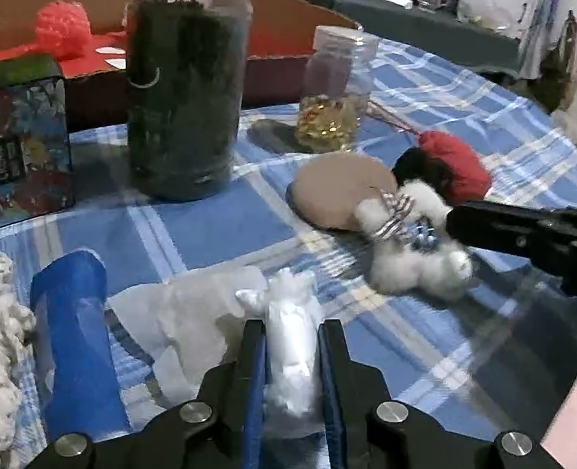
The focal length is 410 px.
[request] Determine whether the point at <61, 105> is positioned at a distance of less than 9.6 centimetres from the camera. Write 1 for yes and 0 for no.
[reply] 0
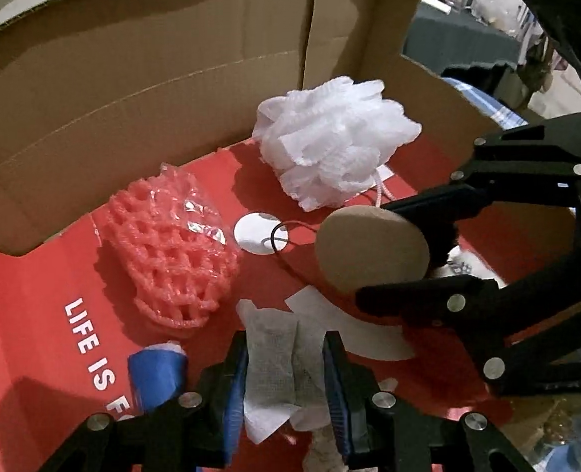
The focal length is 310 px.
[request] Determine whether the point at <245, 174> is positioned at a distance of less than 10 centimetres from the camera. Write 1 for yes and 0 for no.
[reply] 0
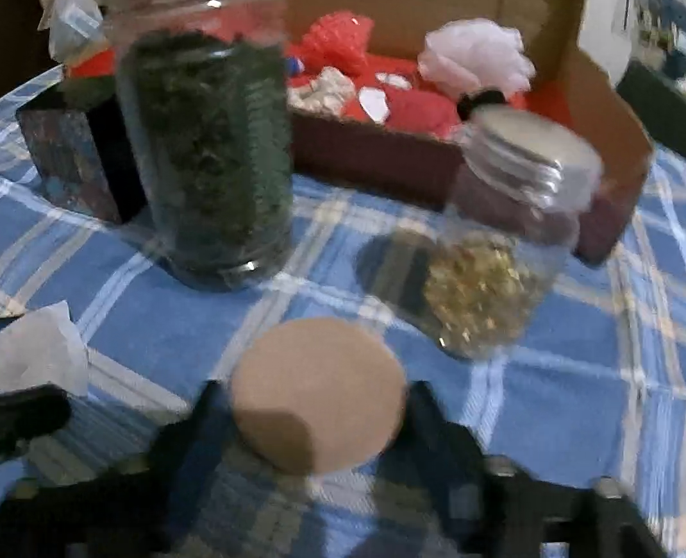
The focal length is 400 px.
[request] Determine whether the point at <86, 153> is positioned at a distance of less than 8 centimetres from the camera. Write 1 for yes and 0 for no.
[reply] 0
